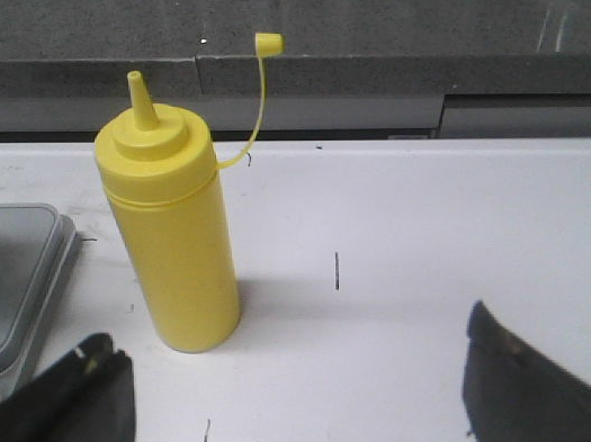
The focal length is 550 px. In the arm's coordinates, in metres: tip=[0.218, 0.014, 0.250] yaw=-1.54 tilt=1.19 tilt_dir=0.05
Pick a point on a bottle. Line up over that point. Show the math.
Bottle: at (155, 156)
Spot straight below the gripper: below the image
Gap right in the image ≈ -0.071 m
Gap up in the image ≈ 0.159 m
Image right, in the arm's axes = (cos(yaw), sin(yaw)) = (cos(-1.54), sin(-1.54)) = (0.031, -1.000)
Image up, in the arm's axes = (-sin(yaw), cos(yaw)) = (1.000, 0.031)
Move = gap right · image right + gap up · image up = -0.071 · (0.031, -1.000) + 0.159 · (1.000, 0.031) = (0.157, 0.076) m
New position = tip + move = (0.218, 0.014) + (0.157, 0.076) = (0.375, 0.090) m
Distance to move = √(0.157² + 0.076²) = 0.174 m
Lined up before the move (within 0.02 m)? 0.174 ≥ 0.02, so no
